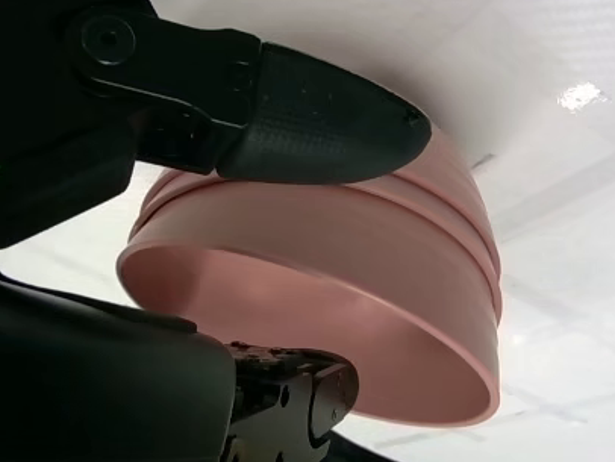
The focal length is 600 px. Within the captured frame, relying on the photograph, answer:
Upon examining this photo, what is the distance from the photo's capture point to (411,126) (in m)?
0.108

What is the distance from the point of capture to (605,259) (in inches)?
11.06

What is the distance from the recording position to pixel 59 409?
64mm

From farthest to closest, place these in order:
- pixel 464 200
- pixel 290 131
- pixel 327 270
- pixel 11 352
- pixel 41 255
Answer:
pixel 41 255, pixel 464 200, pixel 327 270, pixel 290 131, pixel 11 352

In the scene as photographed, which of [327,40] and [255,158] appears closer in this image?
[255,158]

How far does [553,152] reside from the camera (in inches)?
9.25

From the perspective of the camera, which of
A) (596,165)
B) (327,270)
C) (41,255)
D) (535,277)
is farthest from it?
(41,255)

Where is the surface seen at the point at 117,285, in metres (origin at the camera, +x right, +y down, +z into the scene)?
(-0.127, 0.036, 0.391)

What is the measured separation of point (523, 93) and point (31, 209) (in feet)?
0.599

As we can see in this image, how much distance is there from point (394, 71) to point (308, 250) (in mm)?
103

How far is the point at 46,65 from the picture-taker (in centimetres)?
7.7

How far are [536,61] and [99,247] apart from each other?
0.259 m

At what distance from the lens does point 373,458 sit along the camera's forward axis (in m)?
0.912

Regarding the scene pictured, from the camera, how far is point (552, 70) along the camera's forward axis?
20.4cm

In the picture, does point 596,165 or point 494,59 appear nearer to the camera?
point 494,59

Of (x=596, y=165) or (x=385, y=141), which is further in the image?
(x=596, y=165)

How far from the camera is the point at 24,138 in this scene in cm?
7.3

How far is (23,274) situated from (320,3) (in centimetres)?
30.8

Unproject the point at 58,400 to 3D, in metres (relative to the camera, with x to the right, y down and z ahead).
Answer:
(-0.027, 0.019, 0.064)

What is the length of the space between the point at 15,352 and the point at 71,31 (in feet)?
0.143

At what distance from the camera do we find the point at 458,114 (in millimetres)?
227

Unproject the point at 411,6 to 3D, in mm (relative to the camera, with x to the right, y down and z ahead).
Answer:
(33, -72, 191)
